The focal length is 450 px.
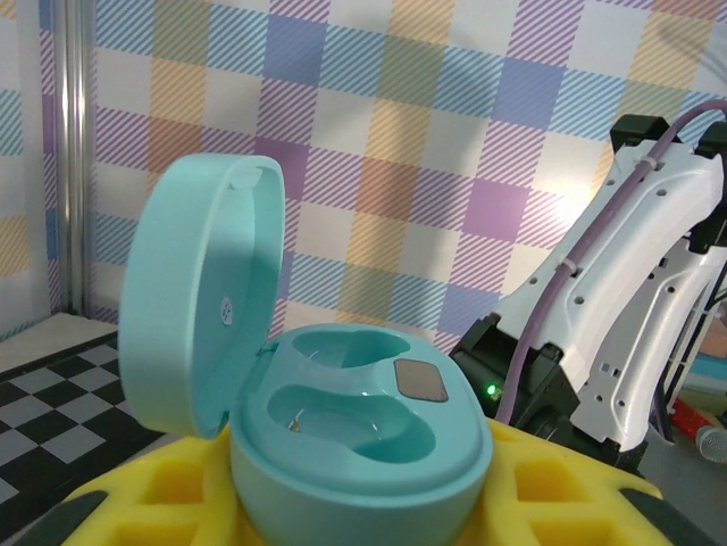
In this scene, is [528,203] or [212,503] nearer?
[212,503]

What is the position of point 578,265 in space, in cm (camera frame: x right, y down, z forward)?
(14.4, -0.6, 28.8)

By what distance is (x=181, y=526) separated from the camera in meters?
0.06

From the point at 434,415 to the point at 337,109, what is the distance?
0.68m

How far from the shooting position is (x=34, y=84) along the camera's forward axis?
644 millimetres

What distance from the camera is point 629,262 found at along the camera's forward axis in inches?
11.13

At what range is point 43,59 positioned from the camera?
65.1 centimetres

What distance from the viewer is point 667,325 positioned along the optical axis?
0.36 m

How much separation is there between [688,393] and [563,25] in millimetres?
656

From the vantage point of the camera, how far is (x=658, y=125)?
32.1 centimetres

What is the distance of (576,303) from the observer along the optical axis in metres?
0.28

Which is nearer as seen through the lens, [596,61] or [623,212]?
[623,212]

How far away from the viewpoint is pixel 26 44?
24.40 inches

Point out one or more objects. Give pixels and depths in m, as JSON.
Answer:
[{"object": "oval teal plastic charging case", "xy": [364, 431], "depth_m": 0.073}]

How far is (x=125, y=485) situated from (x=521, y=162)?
2.348 ft

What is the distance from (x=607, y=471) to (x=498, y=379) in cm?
21.6

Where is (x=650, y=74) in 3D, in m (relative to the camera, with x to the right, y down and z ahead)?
(0.422, -0.287, 0.635)

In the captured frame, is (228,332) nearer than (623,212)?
Yes
